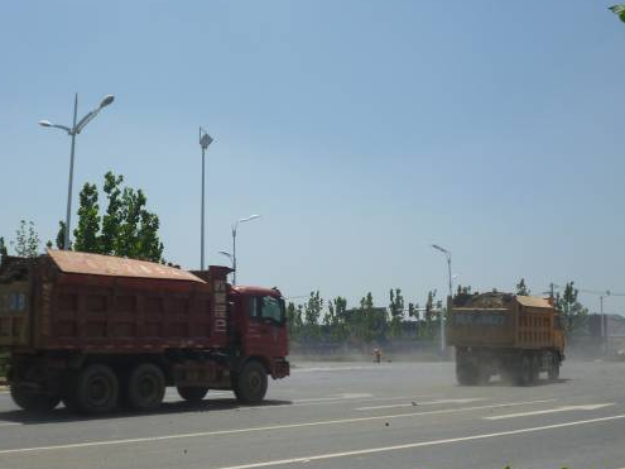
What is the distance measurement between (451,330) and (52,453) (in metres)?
21.2

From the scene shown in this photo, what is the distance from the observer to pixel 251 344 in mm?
20862

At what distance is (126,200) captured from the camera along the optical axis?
3612 cm

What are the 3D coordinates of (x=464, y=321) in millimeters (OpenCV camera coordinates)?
(5605, 3259, 30210)

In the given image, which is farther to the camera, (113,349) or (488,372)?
(488,372)

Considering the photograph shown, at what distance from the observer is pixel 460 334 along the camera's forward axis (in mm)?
30178

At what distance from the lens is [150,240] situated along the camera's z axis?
3674 centimetres

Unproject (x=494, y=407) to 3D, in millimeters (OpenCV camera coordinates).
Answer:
(4325, 4142, 19370)

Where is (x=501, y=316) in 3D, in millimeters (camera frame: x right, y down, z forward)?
(6817, 2990, 29502)

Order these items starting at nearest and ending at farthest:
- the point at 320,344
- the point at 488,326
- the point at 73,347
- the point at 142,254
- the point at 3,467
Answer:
the point at 3,467
the point at 73,347
the point at 488,326
the point at 142,254
the point at 320,344

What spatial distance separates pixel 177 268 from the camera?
20.1 metres

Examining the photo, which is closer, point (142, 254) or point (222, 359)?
point (222, 359)

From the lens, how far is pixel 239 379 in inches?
800

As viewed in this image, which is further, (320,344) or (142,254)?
(320,344)

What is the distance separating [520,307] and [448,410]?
1207 cm

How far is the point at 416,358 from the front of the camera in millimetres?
72955

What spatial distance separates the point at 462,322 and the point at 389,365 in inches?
916

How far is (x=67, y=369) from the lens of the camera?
16716mm

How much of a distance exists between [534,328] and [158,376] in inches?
690

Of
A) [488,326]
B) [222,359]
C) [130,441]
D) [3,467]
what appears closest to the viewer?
[3,467]

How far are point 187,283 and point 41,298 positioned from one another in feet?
12.9

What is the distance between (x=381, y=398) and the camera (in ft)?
72.6

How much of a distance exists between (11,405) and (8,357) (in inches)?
117
